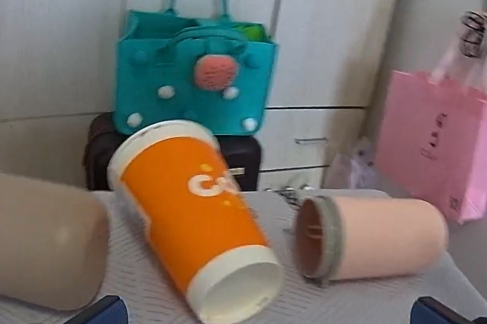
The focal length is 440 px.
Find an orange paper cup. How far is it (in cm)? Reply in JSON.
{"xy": [211, 246], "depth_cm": 24.5}
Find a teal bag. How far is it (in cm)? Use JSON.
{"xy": [204, 70], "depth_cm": 73.4}
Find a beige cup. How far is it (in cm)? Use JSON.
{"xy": [23, 239], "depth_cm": 21.4}
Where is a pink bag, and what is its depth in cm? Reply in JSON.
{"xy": [438, 140], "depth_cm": 89.1}
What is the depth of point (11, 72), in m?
0.776
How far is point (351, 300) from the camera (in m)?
0.307
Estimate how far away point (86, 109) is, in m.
0.892
